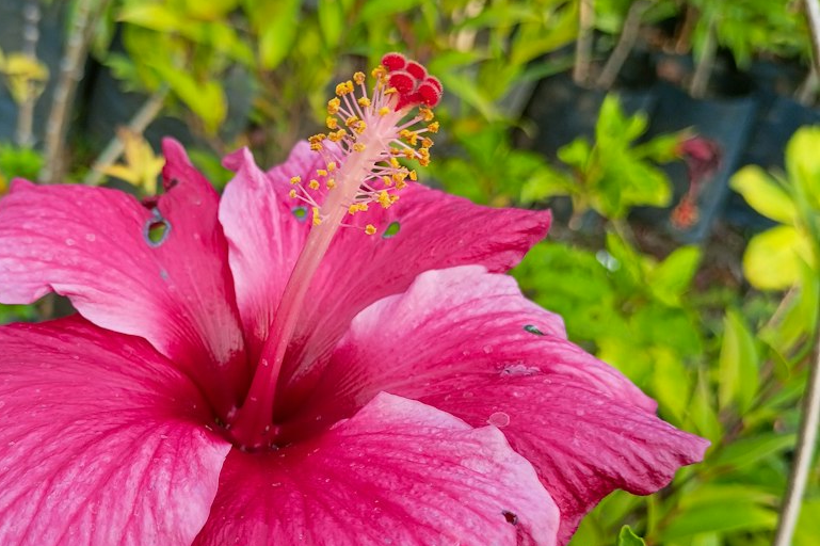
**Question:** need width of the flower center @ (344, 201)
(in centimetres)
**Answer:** approximately 1.8 centimetres

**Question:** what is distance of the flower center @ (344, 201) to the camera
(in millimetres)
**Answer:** approximately 243 millimetres

